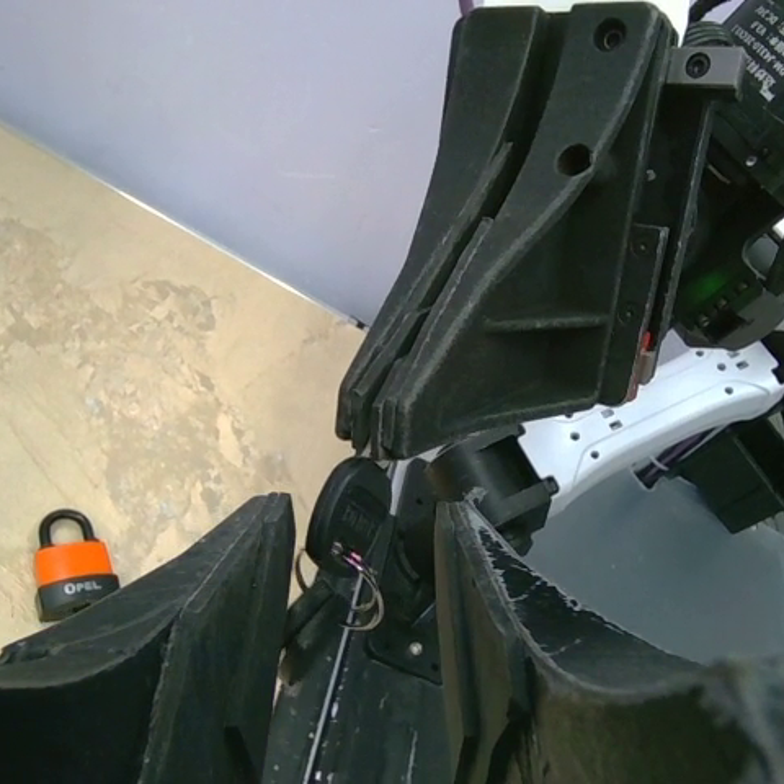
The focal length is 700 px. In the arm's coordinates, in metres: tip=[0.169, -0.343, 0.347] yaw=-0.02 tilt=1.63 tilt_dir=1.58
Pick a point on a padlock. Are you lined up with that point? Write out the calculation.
Padlock: at (74, 570)
Spot straight below the gripper: (361, 513)
Error right in the image: about -0.054 m
Error up in the image: about 0.141 m (measured in the arm's xy plane; from this camera angle, the point appears below the landing spot)
Image right, in the arm's axes = (cos(yaw), sin(yaw)) = (cos(-0.02), sin(-0.02)) = (1.000, -0.020)
Image up, in the arm's axes = (-sin(yaw), cos(yaw)) = (0.020, 1.000)
Move = error right * image right + error up * image up = -0.054 * (1.000, -0.020) + 0.141 * (0.020, 1.000) = (-0.051, 0.142) m
Goal = tip + move = (0.169, -0.343) + (-0.051, 0.142) = (0.118, -0.201) m
Distance to move = sqrt((-0.051)^2 + 0.142^2) = 0.151 m
Lined up (within 0.02 m)? 0.151 >= 0.02, so no
